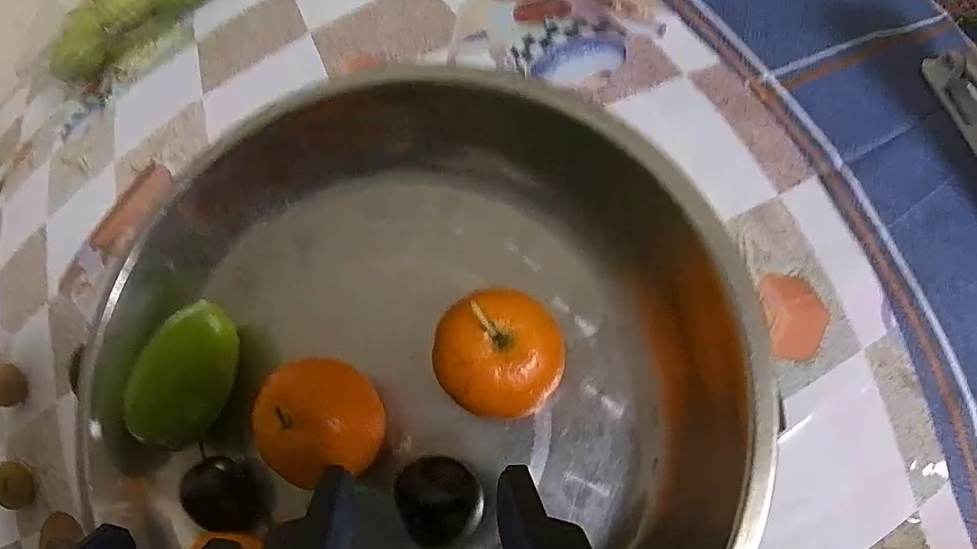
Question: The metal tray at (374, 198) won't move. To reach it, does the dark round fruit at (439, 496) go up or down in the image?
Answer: up

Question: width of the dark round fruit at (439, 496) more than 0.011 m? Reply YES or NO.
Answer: YES

